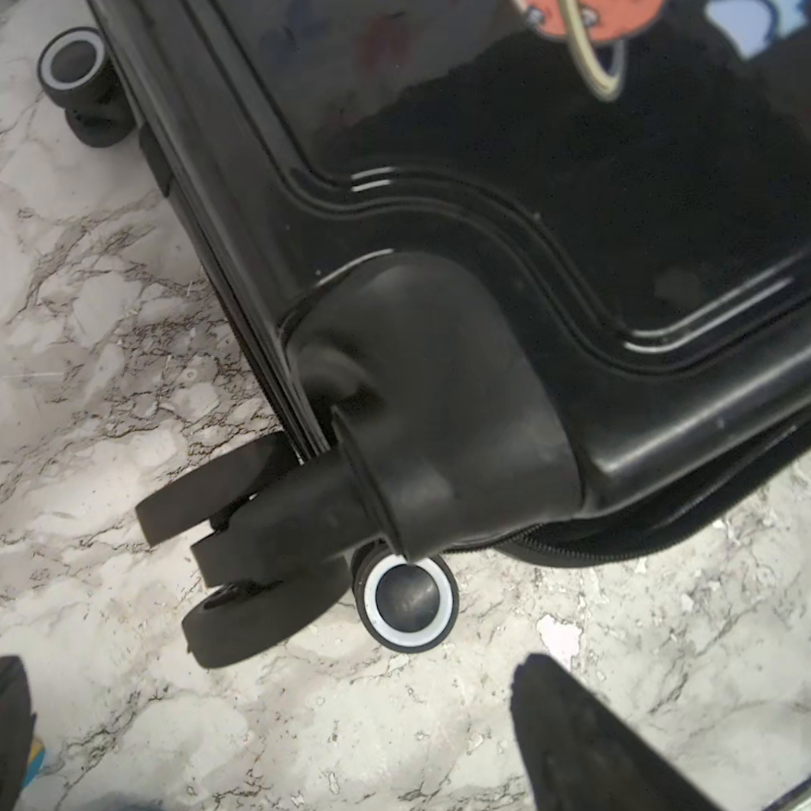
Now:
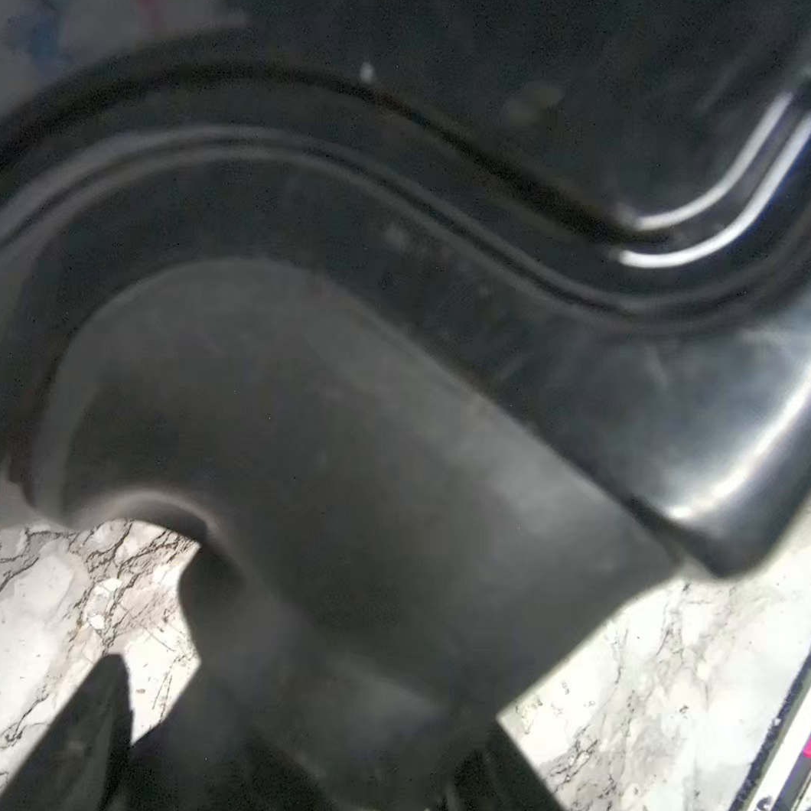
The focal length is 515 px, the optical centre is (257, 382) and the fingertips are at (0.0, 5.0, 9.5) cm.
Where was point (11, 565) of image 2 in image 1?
[137, 422]
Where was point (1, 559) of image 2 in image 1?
[131, 415]
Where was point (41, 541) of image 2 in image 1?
[164, 416]
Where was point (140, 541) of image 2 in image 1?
[232, 448]
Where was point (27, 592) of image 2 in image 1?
[139, 447]
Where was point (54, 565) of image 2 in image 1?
[166, 437]
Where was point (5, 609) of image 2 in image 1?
[119, 451]
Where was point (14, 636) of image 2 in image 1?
[116, 473]
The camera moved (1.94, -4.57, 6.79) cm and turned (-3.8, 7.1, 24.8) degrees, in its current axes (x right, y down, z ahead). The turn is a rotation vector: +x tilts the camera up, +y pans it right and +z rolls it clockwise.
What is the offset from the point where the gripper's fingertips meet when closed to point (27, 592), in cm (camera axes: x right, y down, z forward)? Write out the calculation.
Match in image 1: (139, 447)
Lens distortion: small, but non-square pixels can throw off triangulation
Depth by eye ≈ 26.9 cm
Right of the camera ≈ -12.1 cm
Down from the camera ≈ 10.3 cm
Offset = (right, down, depth) - fingertips = (-12.1, 10.3, 26.9) - (0.0, 5.0, 9.5) = (-12.1, 5.3, 17.4) cm
Between the fingers? no
